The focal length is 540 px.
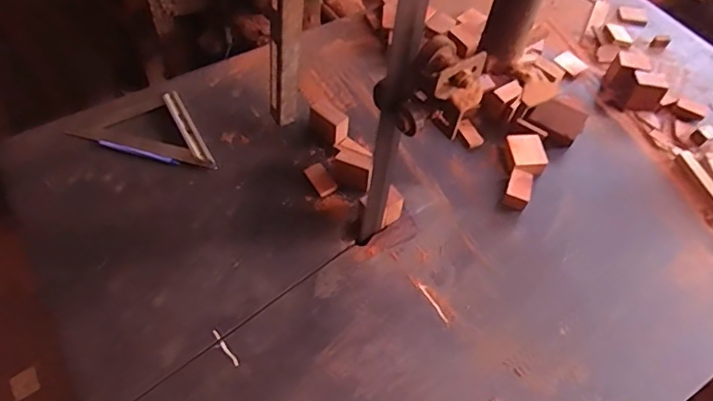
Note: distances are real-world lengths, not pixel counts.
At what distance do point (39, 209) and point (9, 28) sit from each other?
79.3cm

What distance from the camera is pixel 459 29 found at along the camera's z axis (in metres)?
1.020

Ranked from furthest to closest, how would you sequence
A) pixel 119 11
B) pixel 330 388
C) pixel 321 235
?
pixel 119 11
pixel 321 235
pixel 330 388

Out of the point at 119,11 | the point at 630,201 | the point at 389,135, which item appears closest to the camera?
the point at 389,135

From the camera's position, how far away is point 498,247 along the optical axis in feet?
2.655

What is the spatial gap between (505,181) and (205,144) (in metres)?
0.489

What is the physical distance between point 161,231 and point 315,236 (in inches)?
8.88

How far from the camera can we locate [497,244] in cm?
81.4

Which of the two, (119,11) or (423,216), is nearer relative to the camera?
(423,216)

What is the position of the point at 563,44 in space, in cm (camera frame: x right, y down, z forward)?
(41.1, -30.9, 107.5)

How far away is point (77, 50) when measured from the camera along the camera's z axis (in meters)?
1.399

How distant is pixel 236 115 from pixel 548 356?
61.1cm

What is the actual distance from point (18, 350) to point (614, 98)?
1610 mm

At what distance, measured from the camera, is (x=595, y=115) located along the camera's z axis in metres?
0.971

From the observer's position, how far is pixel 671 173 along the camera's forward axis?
0.914 m

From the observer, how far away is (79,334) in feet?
2.238

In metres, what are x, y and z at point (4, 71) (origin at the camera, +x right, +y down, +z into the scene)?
(-0.910, -0.332, 1.367)

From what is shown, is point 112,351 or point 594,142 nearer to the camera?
point 112,351

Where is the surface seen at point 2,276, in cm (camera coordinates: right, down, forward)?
(-99.7, 21.4, 148.9)

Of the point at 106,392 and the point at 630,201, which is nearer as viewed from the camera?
the point at 106,392

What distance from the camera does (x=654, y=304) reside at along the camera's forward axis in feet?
2.564

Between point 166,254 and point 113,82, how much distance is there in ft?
3.069

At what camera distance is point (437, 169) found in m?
0.889
